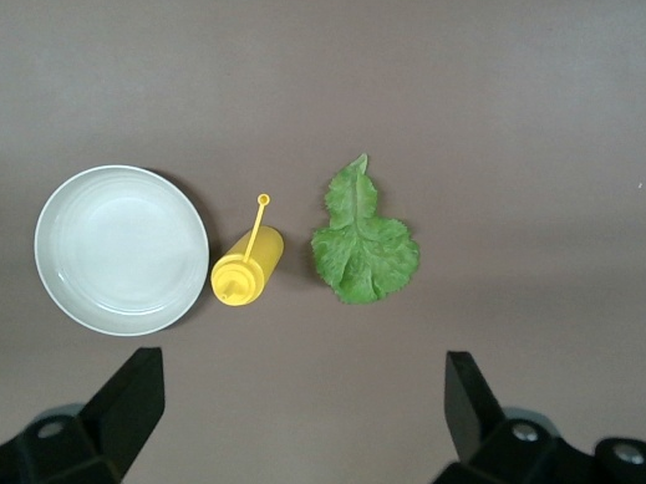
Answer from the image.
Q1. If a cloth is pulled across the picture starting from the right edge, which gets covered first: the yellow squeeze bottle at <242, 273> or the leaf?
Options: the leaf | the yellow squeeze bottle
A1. the leaf

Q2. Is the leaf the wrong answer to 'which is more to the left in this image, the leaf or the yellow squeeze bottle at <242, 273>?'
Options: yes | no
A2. yes

